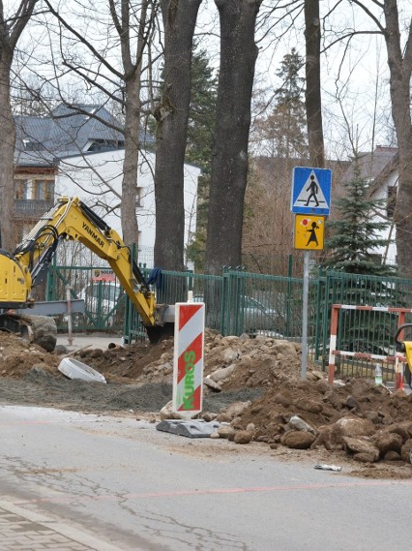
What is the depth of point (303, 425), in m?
11.242
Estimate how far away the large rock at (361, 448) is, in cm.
1025.0
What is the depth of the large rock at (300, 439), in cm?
1089.8
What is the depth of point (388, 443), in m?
10.195
